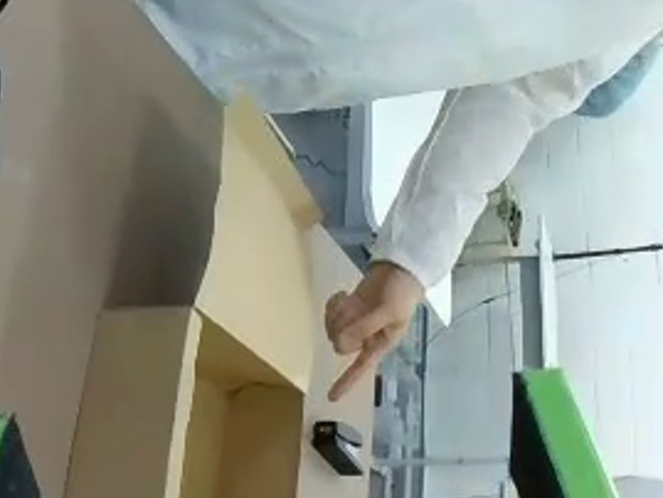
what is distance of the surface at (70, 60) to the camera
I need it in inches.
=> ~26 inches
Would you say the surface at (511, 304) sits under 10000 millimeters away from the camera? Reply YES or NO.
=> YES
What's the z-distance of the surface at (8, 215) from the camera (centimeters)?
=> ~58 centimeters
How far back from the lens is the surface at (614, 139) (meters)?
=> ~4.53 meters
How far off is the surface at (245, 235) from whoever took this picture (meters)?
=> ~0.74 meters
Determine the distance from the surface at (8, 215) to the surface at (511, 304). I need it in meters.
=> ~3.73 meters
